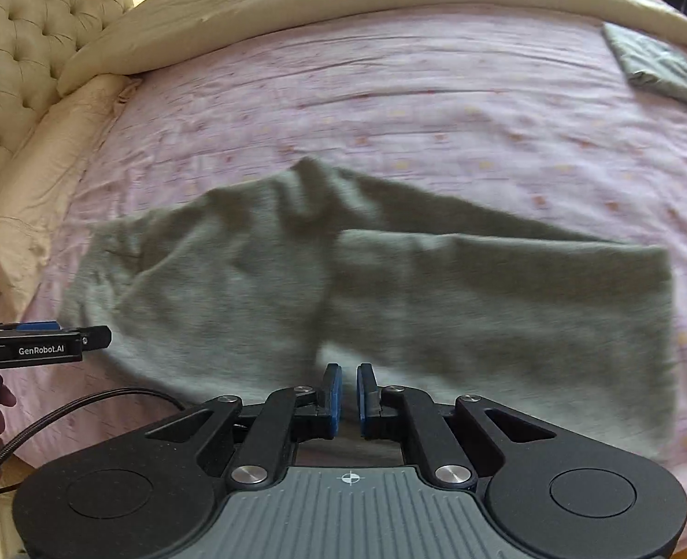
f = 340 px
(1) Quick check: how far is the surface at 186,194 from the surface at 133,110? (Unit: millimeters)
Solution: about 451 millimeters
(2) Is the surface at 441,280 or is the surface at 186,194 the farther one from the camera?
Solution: the surface at 186,194
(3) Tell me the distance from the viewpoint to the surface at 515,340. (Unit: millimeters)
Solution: about 219 millimeters
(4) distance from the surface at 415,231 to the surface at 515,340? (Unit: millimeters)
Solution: about 115 millimeters
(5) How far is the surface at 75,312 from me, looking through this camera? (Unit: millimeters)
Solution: about 300 millimeters
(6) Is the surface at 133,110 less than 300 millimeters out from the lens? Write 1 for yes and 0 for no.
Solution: 0
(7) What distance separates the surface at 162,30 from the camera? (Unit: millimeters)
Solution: about 594 millimeters
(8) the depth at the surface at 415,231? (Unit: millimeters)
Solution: about 268 millimeters
